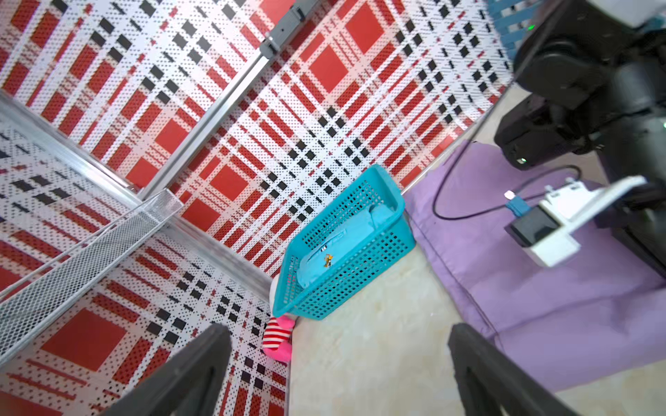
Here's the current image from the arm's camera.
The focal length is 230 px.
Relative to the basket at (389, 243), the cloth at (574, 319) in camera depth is closer.
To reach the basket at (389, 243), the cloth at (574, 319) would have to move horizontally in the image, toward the left.
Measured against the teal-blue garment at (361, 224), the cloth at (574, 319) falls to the right in the image.
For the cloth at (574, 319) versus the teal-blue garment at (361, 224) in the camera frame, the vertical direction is down.
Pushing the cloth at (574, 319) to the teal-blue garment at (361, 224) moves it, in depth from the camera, farther
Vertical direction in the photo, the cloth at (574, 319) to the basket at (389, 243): up.
